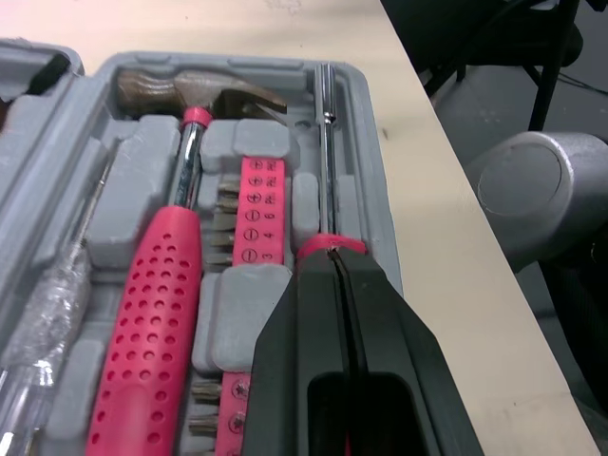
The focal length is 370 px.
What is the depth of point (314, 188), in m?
0.133
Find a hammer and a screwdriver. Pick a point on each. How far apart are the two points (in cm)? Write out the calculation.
Hammer: at (136, 413), depth ≈ 8.8 cm
Screwdriver: at (43, 337), depth ≈ 10.2 cm
Gap across the image ≈ 3.5 cm
Depth gap = 10.2 − 8.8 = 1.4 cm
Straight-line distance = √(gap across the image² + depth gap²) = √(3.5² + 1.4²) = 3.8 cm
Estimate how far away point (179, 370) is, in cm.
9.7
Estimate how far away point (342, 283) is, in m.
0.076
